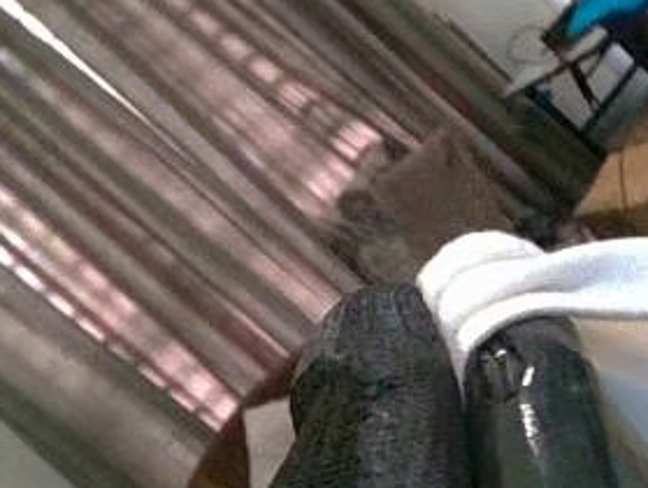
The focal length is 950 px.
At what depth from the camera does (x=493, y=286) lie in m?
0.085

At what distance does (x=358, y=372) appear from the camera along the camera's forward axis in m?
0.080

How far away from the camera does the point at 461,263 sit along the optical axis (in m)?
0.092

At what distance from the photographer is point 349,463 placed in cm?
6.8

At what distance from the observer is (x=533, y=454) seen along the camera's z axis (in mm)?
63

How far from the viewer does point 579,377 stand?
0.069 m

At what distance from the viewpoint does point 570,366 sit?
70 mm
